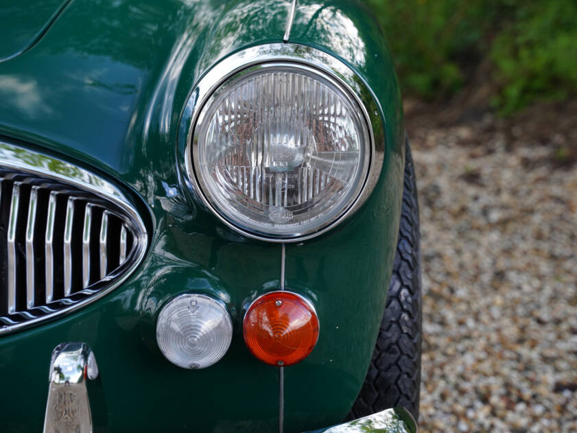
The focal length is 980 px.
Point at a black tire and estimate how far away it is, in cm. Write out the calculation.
Position in the image: (398, 319)
Opposite edges: (388, 407), (407, 142)
Apparent size = √((407 - 388)² + (407 - 142)²) = 266 px
Real size ≈ 31.5 cm
Depth = focal length × real size / apparent size = 980 × 31.5 / 266 = 116.1 cm
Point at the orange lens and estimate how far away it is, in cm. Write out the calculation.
Position in the image: (280, 328)
Opposite edges: (243, 322), (317, 334)
Apparent size = √((317 - 243)² + (334 - 322)²) = 75 px
Real size ≈ 7.6 cm
Depth = focal length × real size / apparent size = 980 × 7.6 / 75 = 99.3 cm
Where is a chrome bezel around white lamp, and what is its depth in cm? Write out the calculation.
Position in the image: (300, 64)
Opposite edges: (189, 97), (383, 154)
Apparent size = √((383 - 189)² + (154 - 97)²) = 202 px
Real size ≈ 20.2 cm
Depth = focal length × real size / apparent size = 980 × 20.2 / 202 = 98.0 cm
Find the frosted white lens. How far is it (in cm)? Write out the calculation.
Position in the image: (280, 151)
Opposite edges: (194, 147), (368, 155)
Apparent size = √((368 - 194)² + (155 - 147)²) = 174 px
Real size ≈ 17.6 cm
Depth = focal length × real size / apparent size = 980 × 17.6 / 174 = 99.1 cm
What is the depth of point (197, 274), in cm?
100.1
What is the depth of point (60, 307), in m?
1.003
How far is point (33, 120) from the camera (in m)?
1.022
